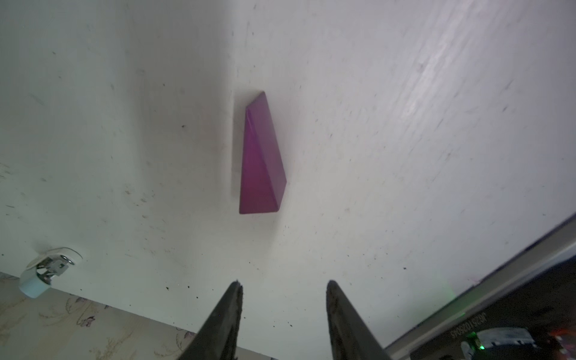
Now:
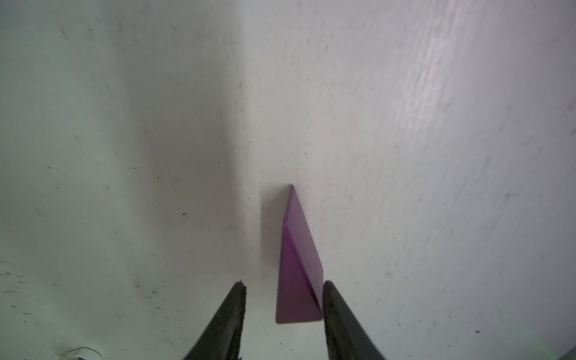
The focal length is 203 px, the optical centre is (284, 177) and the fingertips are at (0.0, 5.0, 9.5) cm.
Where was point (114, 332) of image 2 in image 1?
[97, 236]
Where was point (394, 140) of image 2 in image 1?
[375, 89]
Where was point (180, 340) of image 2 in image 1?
[160, 250]
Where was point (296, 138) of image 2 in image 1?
[295, 70]
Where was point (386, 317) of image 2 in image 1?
[339, 248]
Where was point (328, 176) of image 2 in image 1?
[316, 112]
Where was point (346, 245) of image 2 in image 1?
[319, 179]
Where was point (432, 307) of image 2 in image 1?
[376, 243]
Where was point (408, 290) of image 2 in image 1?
[360, 226]
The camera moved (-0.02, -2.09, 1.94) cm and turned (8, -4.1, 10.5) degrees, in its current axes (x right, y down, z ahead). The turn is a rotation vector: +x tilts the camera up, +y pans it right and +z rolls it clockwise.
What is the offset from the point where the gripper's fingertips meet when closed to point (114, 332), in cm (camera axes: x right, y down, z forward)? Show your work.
In image 1: (97, 236)
Lens distortion: small, but non-square pixels can throw off triangulation
Estimated depth ≈ 21.1 cm
Right of the camera ≈ -17.8 cm
Down from the camera ≈ 15.2 cm
Offset = (right, down, depth) - fingertips = (-17.8, 15.2, 21.1) - (0.0, 5.0, 9.5) = (-17.8, 10.2, 11.6) cm
Between the fingers? no
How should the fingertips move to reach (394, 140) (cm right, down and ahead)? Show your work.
In image 1: (375, 89)
Lens distortion: small, but non-square pixels can throw off triangulation
Estimated depth ≈ 8.4 cm
Right of the camera = (x - centre x) × depth / focal length = (394 - 284) × 8.4 / 203 = 4.6 cm
Down from the camera = (y - centre y) × depth / focal length = (140 - 177) × 8.4 / 203 = -1.5 cm
Offset = (right, down, depth) - fingertips = (4.6, -1.5, 8.4) - (0.0, 5.0, 9.5) = (4.6, -6.5, -1.1) cm
Between the fingers? no
